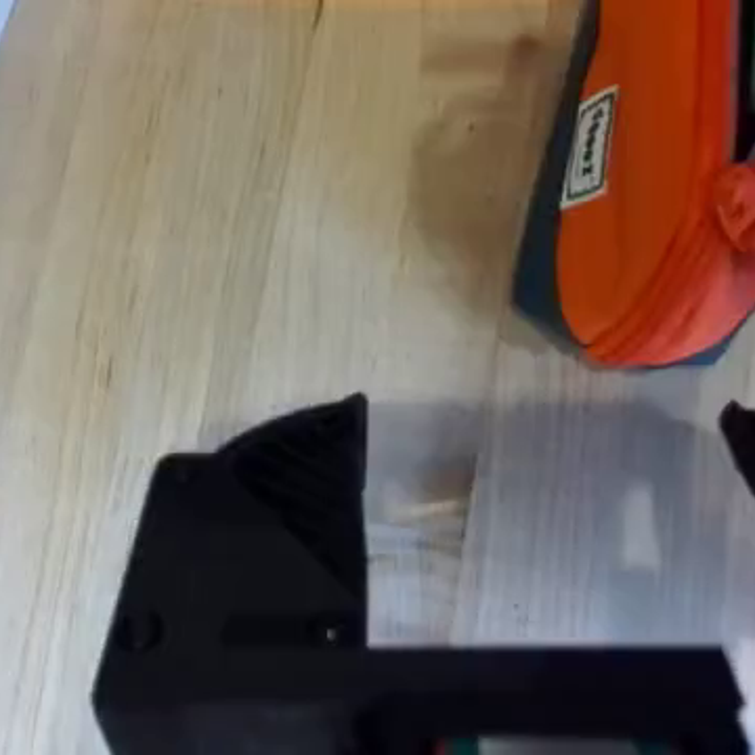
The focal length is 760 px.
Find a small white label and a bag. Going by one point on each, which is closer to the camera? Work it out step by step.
Small white label: at (590, 160), depth ≈ 25.1 cm
Bag: at (667, 227), depth ≈ 21.4 cm
Depths: 21.4 < 25.1
Closer: bag
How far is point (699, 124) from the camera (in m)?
0.206
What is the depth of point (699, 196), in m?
0.205
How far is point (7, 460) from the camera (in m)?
0.303
